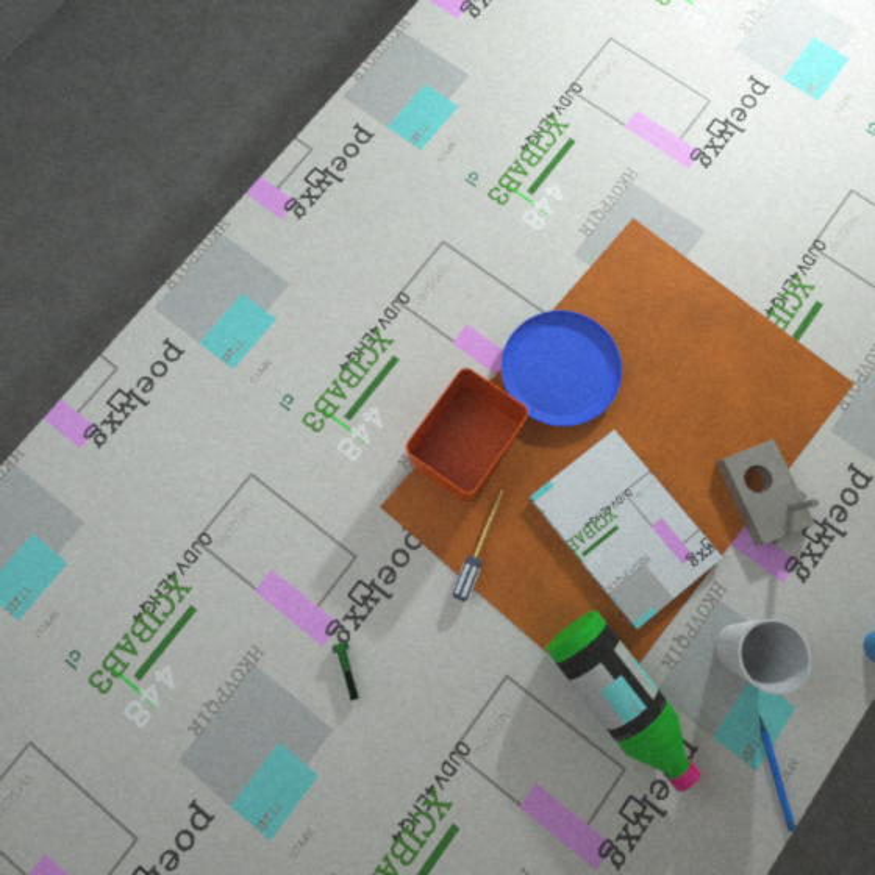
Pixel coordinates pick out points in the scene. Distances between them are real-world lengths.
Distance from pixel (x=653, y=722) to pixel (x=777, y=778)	16.6 centimeters
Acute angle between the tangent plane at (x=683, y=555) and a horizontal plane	0°
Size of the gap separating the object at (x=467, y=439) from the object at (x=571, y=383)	0.9 centimeters
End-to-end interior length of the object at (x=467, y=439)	10.9 centimeters
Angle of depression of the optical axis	78°
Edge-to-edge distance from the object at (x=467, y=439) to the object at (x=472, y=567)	1.9 centimeters
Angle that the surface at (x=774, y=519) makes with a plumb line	90°
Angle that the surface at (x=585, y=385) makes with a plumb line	90°
